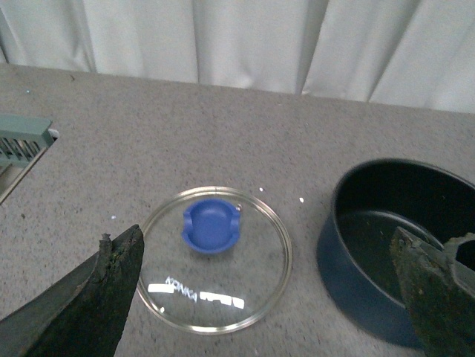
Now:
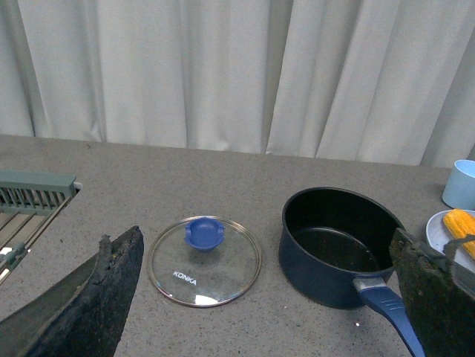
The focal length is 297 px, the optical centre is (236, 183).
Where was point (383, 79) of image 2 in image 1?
out of view
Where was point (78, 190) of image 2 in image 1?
[55, 138]
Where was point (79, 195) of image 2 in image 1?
[54, 149]
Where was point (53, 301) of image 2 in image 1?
on the gripper
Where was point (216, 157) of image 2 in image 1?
[235, 97]
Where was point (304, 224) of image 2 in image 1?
[355, 207]
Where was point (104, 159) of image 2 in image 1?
[90, 97]
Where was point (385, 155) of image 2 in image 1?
[468, 101]
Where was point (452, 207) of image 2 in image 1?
out of view
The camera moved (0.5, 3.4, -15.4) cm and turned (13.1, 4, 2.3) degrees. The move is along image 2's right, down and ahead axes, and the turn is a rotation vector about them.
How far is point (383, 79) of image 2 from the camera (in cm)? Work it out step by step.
In image 1: out of view, so can't triangulate
Estimated depth ≈ 63.3 cm
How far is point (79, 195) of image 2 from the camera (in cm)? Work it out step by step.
In image 1: (54, 149)
Lens distortion: small
Without the rotation = (54, 149) rotated by (-13.1, -4, -2.3) degrees = (24, 225)
Parallax in x = 24 − 79 = -55 px
Pixels from centre = 24 − 236 = -212 px
Depth = (focal length × move right − pixels from centre × move ahead) / parallax = (297 × 0.5 − (-212) × (-15.4)) / (-55) = (148.5 − 3264.8) / (-55) = -3116.3 / (-55) = 56.7 cm
